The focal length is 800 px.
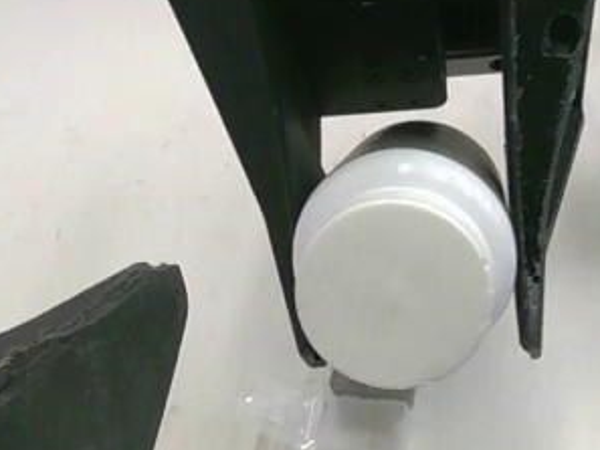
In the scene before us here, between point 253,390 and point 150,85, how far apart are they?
0.27 metres

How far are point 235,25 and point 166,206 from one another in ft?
1.10

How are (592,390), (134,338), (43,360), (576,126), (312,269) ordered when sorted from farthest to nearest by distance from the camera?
(592,390), (576,126), (312,269), (134,338), (43,360)

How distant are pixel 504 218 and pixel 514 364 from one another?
0.24 m

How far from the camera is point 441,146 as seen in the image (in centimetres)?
17.7

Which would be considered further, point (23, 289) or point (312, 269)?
point (23, 289)

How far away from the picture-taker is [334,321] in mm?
157

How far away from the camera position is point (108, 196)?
0.52 metres

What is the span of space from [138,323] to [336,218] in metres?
0.04

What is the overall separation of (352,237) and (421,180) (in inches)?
0.70

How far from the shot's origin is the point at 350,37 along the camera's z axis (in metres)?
0.21

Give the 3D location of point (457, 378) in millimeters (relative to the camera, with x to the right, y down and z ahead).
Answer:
(78, 76, 389)

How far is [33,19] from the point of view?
2.222ft

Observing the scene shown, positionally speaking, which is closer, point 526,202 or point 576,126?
point 526,202

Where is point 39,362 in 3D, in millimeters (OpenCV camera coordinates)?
(-31, 16, 100)

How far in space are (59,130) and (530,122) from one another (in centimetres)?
45.6

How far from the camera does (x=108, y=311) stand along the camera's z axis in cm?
12.0

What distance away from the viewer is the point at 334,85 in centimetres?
22.7

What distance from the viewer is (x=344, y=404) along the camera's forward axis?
0.39 m

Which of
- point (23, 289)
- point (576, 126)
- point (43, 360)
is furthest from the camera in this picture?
point (23, 289)

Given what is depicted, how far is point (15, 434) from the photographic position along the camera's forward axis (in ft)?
0.31

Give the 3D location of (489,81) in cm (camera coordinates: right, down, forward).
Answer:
(13.0, -9.8, 52.7)

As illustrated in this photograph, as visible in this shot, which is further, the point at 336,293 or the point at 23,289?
the point at 23,289
